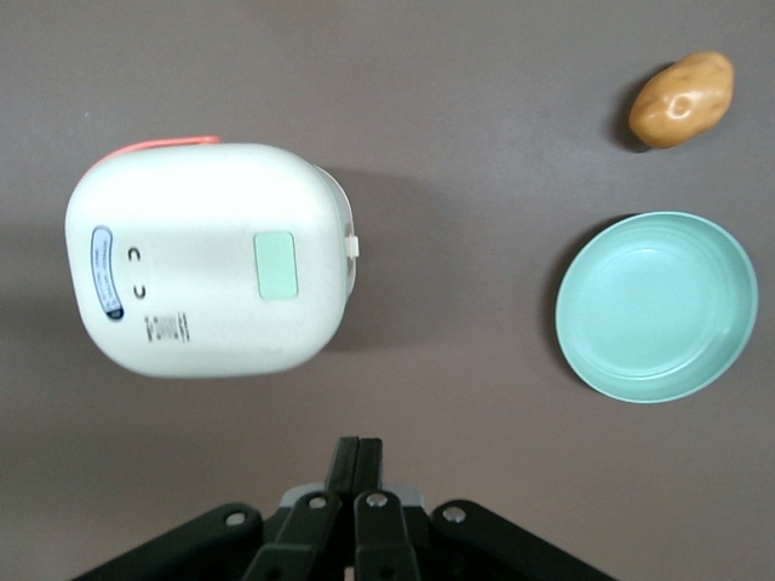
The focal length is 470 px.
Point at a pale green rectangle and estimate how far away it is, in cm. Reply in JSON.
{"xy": [276, 265], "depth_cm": 30.5}
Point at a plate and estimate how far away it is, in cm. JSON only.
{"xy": [656, 306], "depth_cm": 47.9}
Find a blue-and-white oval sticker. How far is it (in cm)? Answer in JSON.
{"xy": [104, 274], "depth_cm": 30.7}
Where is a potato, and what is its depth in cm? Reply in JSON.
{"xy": [681, 99], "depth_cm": 39.9}
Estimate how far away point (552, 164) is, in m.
0.46
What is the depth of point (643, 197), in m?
0.47
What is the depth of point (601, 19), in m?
0.44
